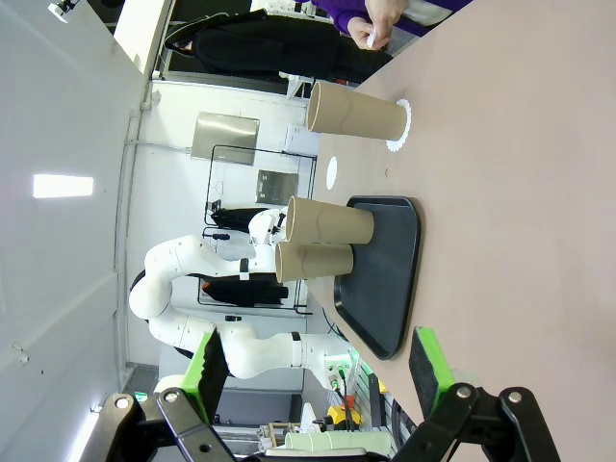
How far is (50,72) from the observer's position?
5.444 ft

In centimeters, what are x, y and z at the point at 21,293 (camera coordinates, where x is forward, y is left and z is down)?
(170.7, 192.8, 35.2)

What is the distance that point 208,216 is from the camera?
13.401 feet

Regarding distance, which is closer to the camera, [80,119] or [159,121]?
[80,119]

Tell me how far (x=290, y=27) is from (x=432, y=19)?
1642mm

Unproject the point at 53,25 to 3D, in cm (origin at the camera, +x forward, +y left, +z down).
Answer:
(148.4, 168.9, -138.6)

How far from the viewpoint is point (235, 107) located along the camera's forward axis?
13.328 ft

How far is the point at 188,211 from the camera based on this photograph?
403.5 centimetres

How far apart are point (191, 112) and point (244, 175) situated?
1064mm

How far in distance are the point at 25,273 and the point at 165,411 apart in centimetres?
252.8

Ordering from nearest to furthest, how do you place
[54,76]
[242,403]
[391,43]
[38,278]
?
[54,76] < [38,278] < [391,43] < [242,403]

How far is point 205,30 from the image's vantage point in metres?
1.924

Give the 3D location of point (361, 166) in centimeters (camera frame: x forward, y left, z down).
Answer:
(75.5, -10.4, -16.2)

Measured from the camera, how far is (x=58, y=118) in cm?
193.9

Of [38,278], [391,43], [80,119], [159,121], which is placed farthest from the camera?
[159,121]

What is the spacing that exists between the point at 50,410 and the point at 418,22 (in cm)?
323.9

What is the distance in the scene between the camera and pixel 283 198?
430.3 centimetres

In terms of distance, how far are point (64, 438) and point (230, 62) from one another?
3325 mm

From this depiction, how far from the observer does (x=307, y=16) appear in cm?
207.5

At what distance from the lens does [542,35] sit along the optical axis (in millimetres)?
257

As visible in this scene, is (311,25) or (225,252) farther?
(225,252)

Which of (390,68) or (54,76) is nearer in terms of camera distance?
(390,68)

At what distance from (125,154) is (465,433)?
425.4 cm
